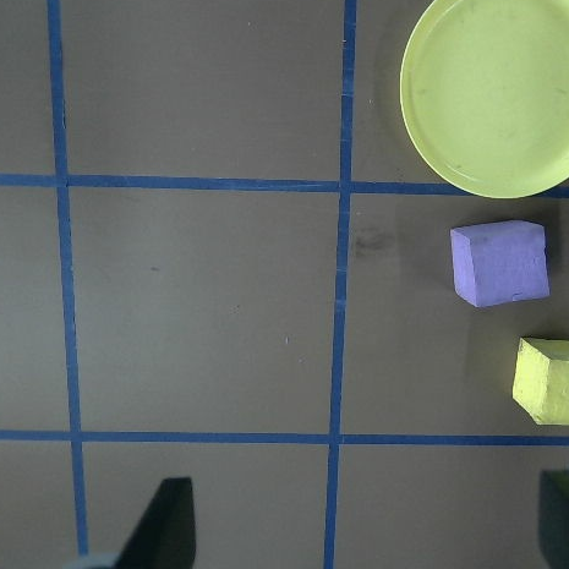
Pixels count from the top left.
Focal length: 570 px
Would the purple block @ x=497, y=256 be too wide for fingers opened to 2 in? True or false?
true
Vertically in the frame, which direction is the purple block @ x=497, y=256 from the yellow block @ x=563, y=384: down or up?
up
